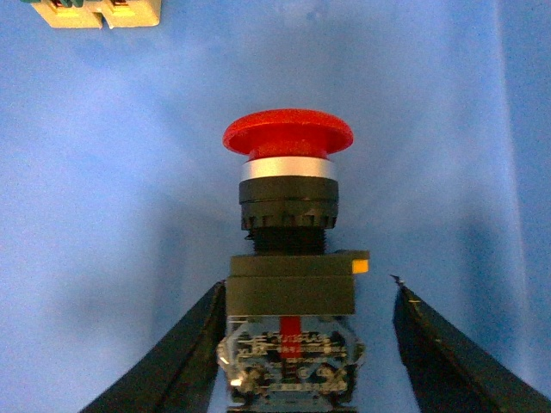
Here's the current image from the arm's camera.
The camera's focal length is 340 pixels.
The red-capped black push button located at (289,146) appears at a camera distance of 0.089 metres.
The distance between the camera and the blue plastic tray located at (103,189) comes out to 0.125 metres.
The range from the camera to pixel (213,281) is 0.118 metres.
